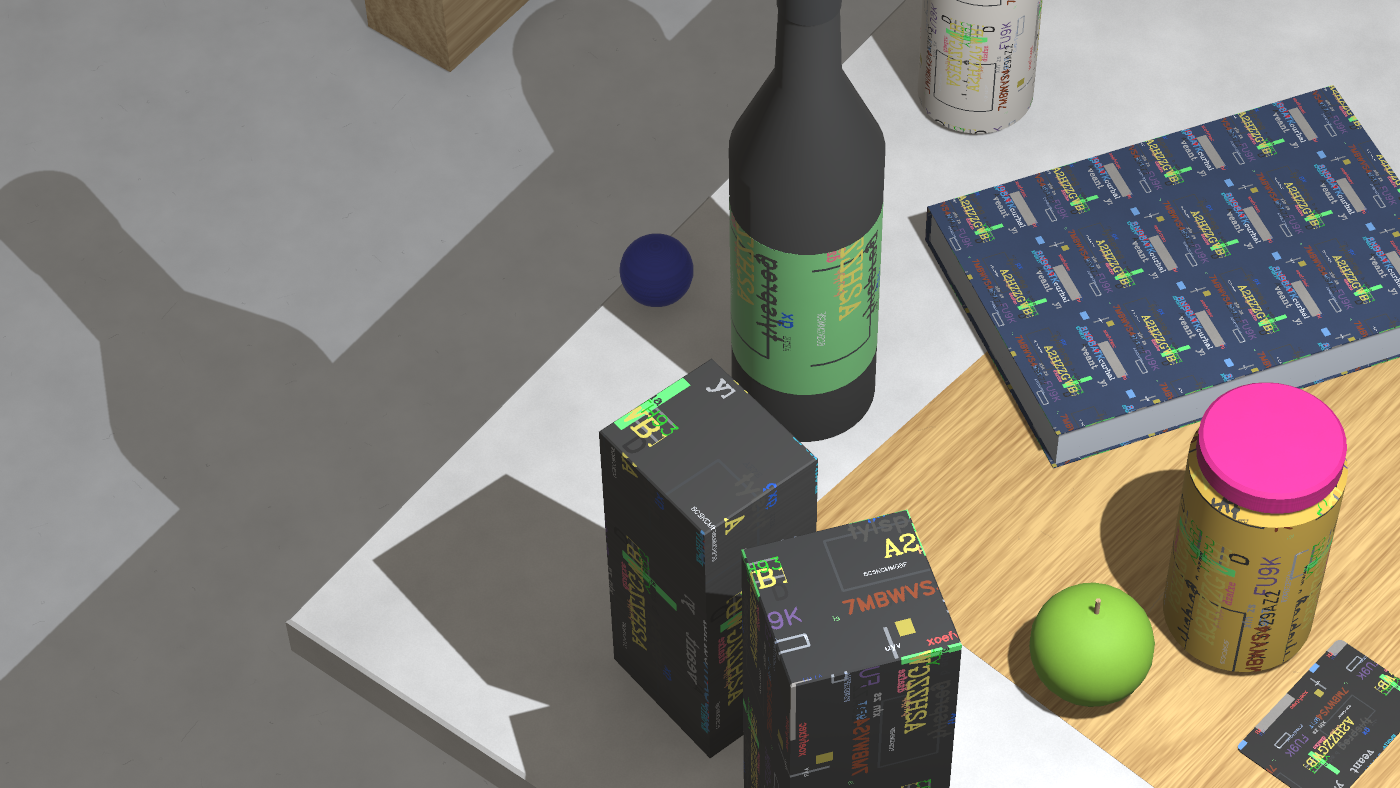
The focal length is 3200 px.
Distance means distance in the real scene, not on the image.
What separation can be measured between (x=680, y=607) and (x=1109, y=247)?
373 millimetres

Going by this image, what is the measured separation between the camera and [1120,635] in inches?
60.24

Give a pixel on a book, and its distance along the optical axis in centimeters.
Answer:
[1181, 271], 170.1 centimeters

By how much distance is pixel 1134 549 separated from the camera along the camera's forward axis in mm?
1625

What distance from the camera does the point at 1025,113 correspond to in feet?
5.917

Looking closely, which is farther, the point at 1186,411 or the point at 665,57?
the point at 665,57

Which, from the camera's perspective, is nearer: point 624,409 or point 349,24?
point 624,409

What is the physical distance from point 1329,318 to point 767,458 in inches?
15.58

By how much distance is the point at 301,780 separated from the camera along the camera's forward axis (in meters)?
2.362

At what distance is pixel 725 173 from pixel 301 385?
0.412m

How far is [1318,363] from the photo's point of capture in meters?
1.677

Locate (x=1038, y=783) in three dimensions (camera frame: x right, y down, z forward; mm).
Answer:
(163, 188, 1541)

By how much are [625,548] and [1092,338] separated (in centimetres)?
31.7

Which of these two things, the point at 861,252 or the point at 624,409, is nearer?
the point at 861,252

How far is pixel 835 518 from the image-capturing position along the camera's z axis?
5.381ft

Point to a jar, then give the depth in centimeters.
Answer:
(1255, 526), 147.7 centimeters

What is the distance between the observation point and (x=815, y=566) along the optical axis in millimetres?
1378

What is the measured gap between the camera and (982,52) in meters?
1.745

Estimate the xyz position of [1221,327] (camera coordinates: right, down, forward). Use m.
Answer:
(0.273, -0.035, 1.676)
